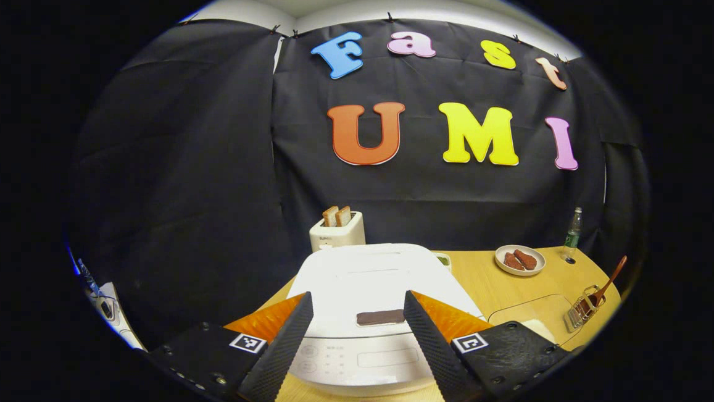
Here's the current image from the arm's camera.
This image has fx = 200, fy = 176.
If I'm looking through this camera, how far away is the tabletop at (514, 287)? 14.1 inches
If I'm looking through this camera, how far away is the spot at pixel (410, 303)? 5.0 inches
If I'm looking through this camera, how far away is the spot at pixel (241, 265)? 26.4 inches
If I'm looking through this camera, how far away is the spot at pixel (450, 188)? 27.9 inches
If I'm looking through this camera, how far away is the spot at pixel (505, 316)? 10.6 inches
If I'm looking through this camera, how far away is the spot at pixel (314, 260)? 11.6 inches
